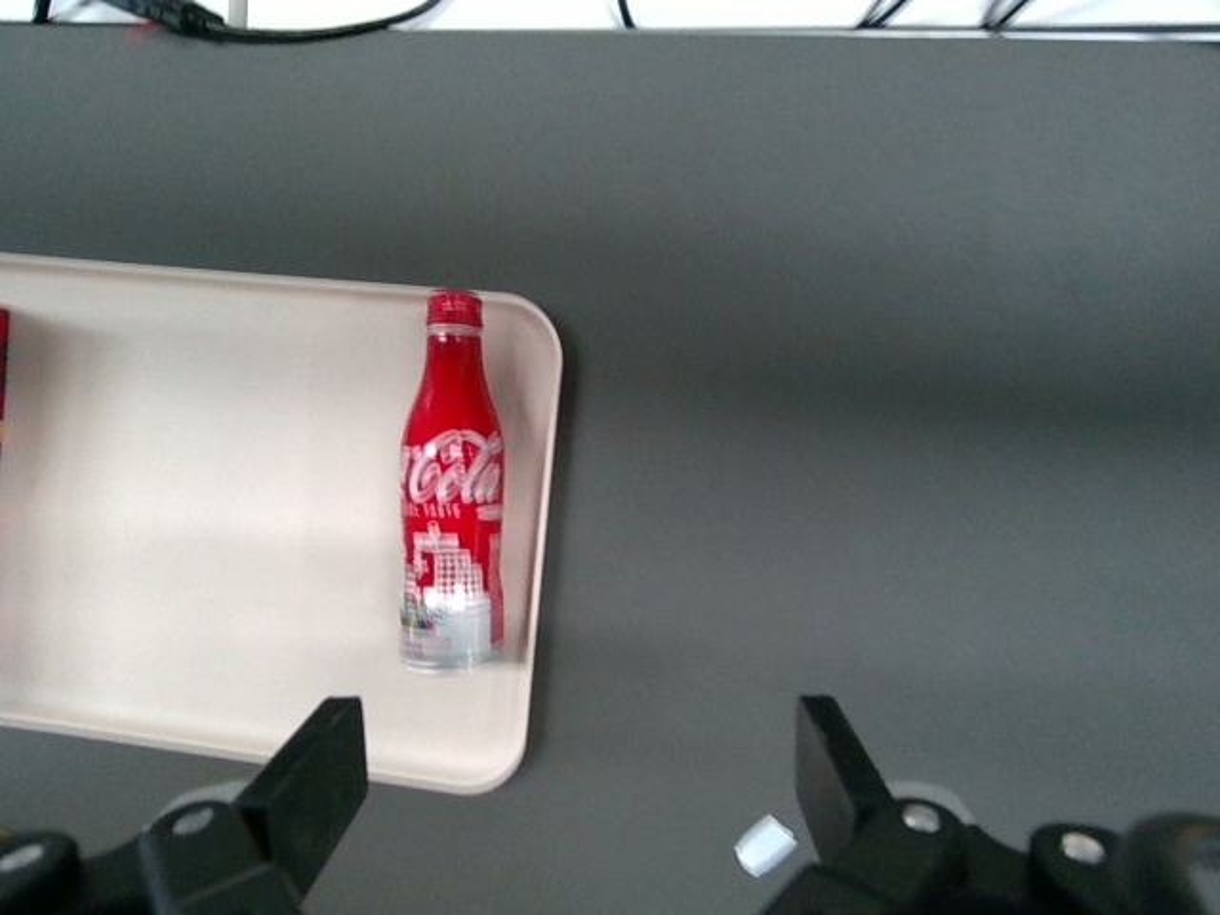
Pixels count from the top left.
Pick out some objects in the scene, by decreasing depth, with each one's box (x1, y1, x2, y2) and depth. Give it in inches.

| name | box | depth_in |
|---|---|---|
| white plastic tray | [0, 255, 562, 793] | 16.3 |
| small white block | [734, 814, 797, 877] | 15.3 |
| red Coca-Cola bottle | [400, 290, 503, 669] | 14.2 |

